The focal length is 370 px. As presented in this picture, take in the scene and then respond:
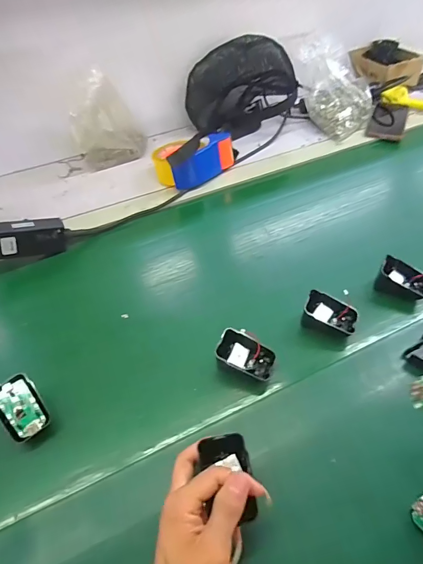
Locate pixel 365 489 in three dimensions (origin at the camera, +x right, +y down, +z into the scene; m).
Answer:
(0.156, 0.210, 0.373)

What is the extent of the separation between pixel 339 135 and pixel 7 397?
794 millimetres

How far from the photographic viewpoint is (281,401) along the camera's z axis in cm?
42.2

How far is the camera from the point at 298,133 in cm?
83.9

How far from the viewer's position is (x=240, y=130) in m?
0.893

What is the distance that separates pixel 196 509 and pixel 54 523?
15.6cm

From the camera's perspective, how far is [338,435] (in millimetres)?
399

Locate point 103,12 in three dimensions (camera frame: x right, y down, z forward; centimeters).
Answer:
(-27.3, -68.2, 92.9)

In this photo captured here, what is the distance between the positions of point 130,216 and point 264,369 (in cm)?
37.3

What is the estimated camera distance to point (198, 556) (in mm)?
266

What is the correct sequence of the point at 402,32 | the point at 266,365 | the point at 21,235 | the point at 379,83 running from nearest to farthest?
the point at 266,365, the point at 21,235, the point at 379,83, the point at 402,32

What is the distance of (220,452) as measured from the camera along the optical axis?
0.329m

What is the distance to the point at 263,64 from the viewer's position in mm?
809

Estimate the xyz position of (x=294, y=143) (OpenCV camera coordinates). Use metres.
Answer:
(0.183, -0.306, 0.816)

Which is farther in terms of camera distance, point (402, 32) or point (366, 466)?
point (402, 32)

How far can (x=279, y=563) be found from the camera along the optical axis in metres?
0.352

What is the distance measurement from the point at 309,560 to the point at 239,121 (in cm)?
86.2

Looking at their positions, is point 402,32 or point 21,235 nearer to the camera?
point 21,235

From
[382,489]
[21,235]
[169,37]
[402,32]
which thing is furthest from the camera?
[402,32]

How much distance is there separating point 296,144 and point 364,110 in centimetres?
17.5

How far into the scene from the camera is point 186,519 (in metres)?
0.284

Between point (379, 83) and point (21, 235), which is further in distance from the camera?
point (379, 83)

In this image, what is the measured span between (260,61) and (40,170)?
53.6 centimetres
